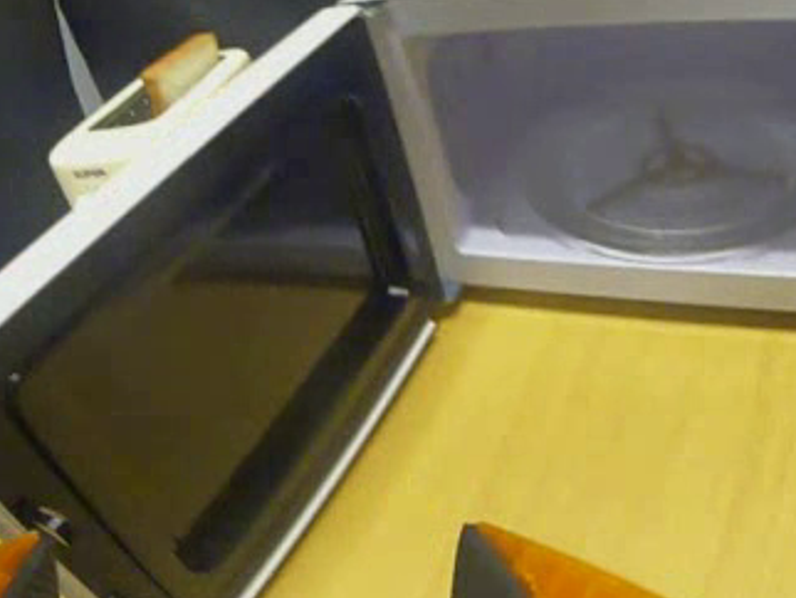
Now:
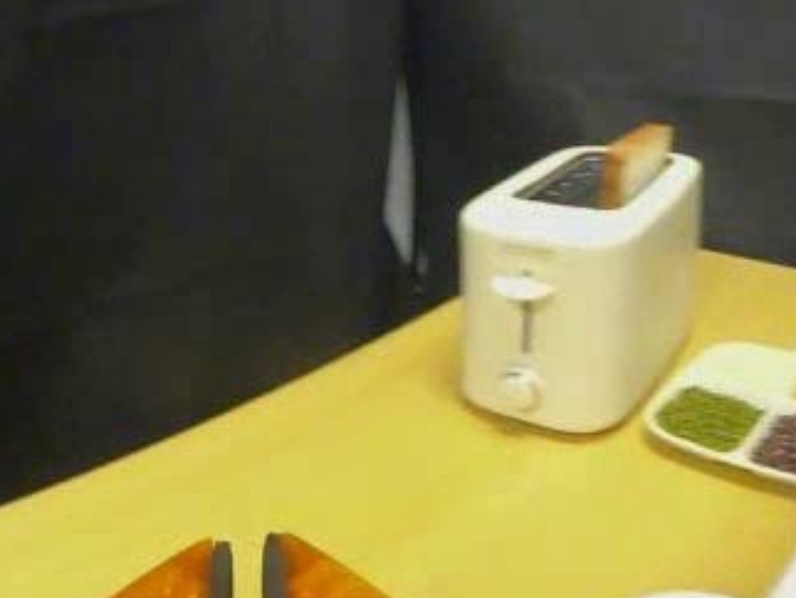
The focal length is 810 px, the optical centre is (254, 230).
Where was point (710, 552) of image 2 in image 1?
hidden
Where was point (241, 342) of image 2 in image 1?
hidden
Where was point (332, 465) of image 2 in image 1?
hidden
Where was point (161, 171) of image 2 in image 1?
out of view
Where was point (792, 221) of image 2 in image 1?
hidden
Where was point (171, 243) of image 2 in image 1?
out of view
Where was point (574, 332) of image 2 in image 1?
hidden
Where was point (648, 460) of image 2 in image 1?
hidden
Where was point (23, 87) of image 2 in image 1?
out of view
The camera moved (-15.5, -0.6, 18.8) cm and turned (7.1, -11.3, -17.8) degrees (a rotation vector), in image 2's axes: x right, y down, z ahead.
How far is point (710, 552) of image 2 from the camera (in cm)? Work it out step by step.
In image 1: hidden, so can't triangulate
Estimated depth ≈ 36.3 cm
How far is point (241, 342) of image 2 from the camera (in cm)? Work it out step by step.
In image 1: hidden, so can't triangulate
Estimated depth ≈ 99.2 cm
